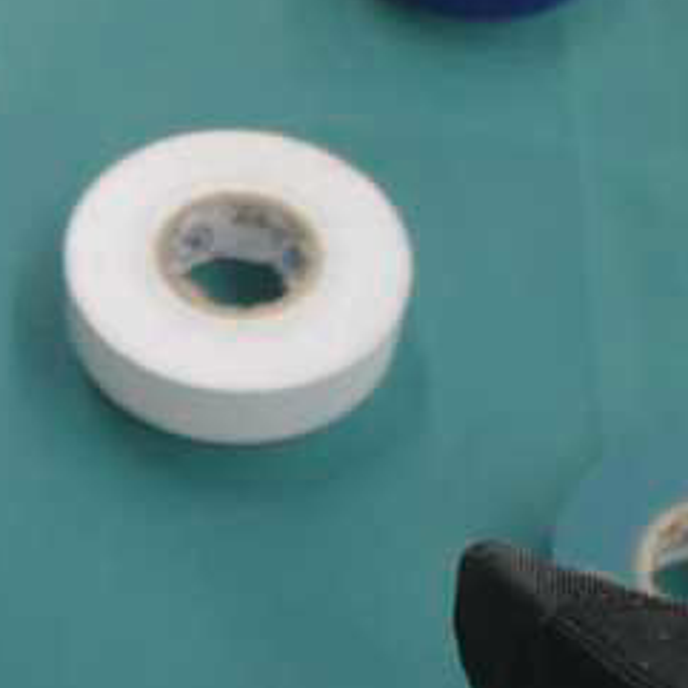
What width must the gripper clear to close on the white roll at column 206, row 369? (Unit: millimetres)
roughly 73 mm
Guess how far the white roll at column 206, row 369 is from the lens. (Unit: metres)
Depth: 0.381 m.
